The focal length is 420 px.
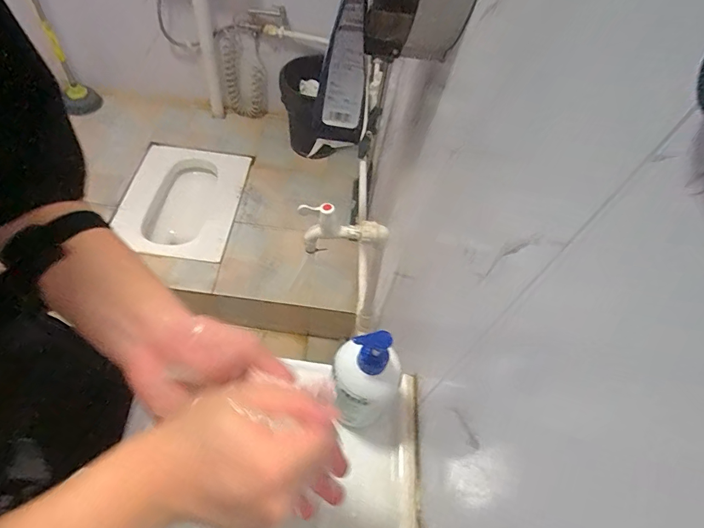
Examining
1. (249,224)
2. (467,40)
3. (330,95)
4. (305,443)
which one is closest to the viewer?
(305,443)

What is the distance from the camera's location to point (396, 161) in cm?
120.0

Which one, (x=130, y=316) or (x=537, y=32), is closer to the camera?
(x=130, y=316)

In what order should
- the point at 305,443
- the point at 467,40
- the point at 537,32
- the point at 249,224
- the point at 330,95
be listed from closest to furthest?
the point at 305,443 < the point at 537,32 < the point at 467,40 < the point at 330,95 < the point at 249,224

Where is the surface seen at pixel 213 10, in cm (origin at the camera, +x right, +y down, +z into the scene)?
(-49.7, -90.9, 145.0)

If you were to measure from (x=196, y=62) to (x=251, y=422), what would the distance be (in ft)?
5.549

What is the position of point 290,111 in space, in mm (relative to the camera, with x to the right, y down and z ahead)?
(-239, -588, 1590)

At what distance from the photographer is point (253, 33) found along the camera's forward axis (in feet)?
4.944

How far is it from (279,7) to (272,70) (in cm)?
22.5

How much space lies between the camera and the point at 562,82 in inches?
24.83

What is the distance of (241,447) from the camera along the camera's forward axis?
0.759 feet

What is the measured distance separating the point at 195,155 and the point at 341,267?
0.804 metres

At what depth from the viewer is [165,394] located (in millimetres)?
276

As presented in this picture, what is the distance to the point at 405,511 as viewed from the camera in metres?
0.471

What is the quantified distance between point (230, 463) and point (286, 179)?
149.0 centimetres

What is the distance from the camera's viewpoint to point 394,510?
47.1 centimetres

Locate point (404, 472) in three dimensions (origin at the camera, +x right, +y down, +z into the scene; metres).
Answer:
(0.060, 0.244, 0.496)

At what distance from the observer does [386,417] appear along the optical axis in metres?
0.531

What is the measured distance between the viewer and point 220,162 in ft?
5.269

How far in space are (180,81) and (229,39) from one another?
10.55 inches

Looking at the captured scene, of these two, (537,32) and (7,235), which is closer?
(7,235)

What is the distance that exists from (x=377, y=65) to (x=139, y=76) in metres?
0.927

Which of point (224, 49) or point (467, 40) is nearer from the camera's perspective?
point (467, 40)
